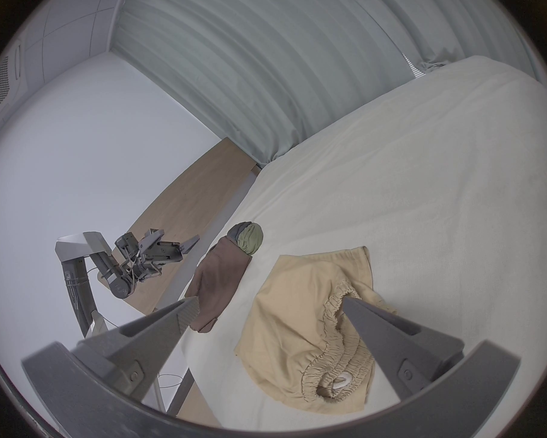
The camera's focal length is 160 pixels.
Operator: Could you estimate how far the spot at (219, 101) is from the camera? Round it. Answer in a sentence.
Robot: I'd estimate 109 cm.
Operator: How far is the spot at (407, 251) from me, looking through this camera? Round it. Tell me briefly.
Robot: Looks like 19 cm.
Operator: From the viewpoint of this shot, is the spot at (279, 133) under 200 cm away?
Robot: yes
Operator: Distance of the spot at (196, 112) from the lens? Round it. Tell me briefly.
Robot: About 118 cm from the camera.
